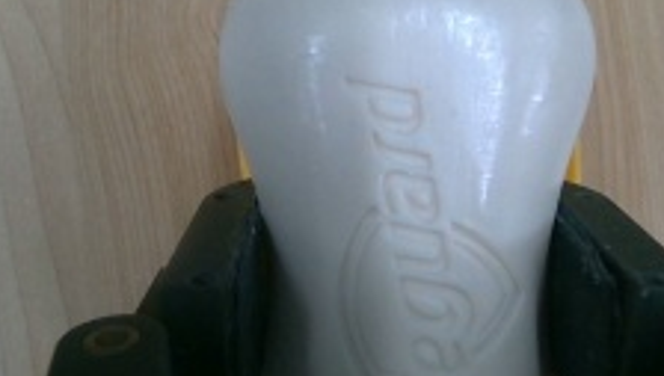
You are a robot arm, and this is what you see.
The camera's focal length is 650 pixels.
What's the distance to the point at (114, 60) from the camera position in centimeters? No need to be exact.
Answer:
19 centimeters.
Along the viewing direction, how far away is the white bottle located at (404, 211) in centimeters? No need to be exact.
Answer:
8 centimeters.
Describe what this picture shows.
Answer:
A glossy white object with raised lettering sits between two dark gripper fingers, over a light wood-grain surface.
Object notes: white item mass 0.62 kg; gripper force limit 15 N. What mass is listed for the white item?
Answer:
The white item's listed mass is 0.62 kg.
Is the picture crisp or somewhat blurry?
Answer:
The picture is somewhat soft and blurry, with low fine detail.
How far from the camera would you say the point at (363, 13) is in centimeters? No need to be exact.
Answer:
8 centimeters.
